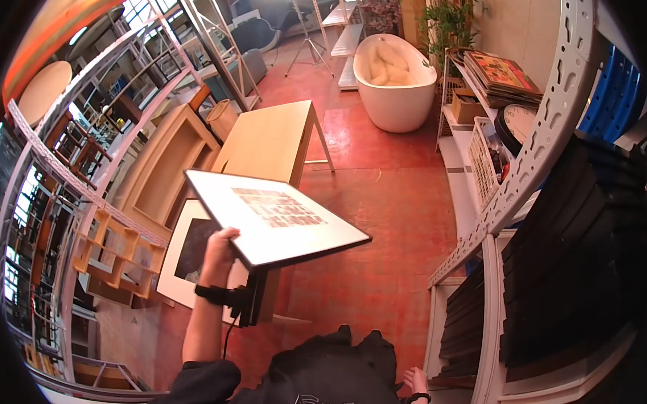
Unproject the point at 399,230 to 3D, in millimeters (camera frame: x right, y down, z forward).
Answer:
(554, 205, 1547)

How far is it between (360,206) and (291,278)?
2.474 ft

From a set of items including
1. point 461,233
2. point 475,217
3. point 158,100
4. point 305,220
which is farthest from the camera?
point 158,100

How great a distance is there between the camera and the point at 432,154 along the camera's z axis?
1.782 metres

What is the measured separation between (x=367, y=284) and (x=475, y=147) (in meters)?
1.072

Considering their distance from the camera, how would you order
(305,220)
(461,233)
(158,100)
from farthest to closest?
(158,100) → (461,233) → (305,220)

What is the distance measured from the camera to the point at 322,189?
1.894m

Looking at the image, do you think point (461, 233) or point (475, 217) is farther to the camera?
point (461, 233)

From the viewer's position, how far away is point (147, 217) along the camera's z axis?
1.631 meters

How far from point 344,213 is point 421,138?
107.5 centimetres

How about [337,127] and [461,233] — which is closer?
[461,233]

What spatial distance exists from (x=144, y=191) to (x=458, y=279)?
265.8 cm

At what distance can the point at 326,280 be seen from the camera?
1428mm

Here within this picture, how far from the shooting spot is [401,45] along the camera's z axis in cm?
194.2

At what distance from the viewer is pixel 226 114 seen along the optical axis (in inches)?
92.12

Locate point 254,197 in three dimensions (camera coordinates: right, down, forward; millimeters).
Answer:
(-219, -14, 682)

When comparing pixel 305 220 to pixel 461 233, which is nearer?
pixel 305 220

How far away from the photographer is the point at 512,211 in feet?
1.207

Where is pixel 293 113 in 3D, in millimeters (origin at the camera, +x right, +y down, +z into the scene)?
(-186, -545, 1288)

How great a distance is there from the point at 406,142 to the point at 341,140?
638 millimetres

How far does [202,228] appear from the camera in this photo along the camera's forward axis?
2.811ft

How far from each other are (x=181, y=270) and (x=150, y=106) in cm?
189.9

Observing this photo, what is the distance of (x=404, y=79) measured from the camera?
2149mm
